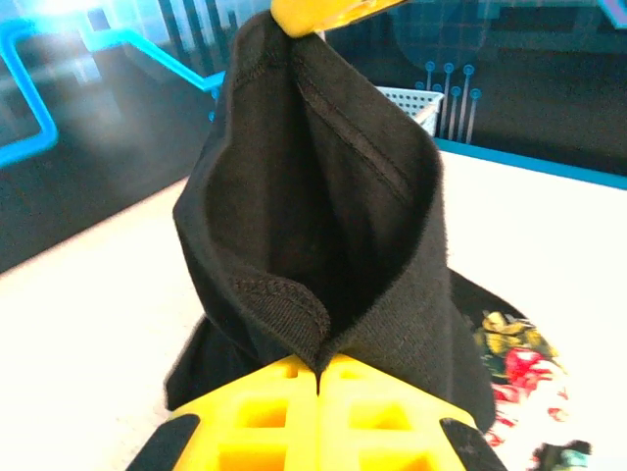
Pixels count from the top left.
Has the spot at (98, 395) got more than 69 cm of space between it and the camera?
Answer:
No.
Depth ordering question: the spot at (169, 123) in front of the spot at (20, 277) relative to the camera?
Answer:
No.
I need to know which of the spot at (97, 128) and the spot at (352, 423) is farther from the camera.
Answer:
The spot at (97, 128).
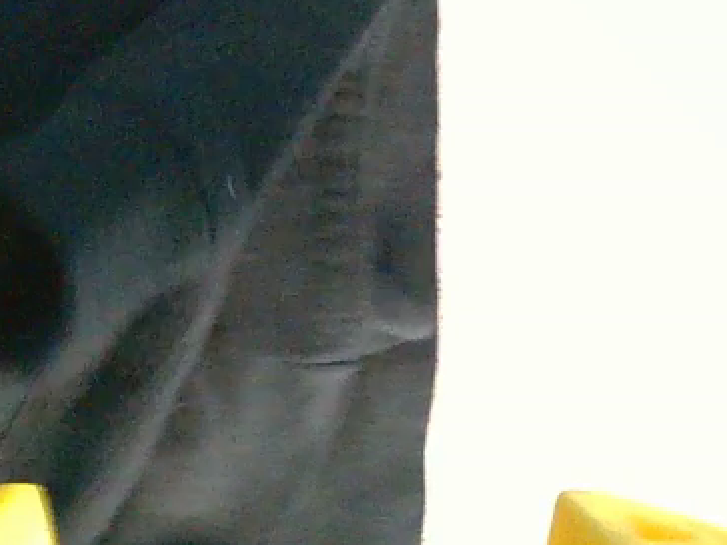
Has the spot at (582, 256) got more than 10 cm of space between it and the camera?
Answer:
Yes.
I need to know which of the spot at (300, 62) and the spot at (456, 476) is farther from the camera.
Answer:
The spot at (456, 476).
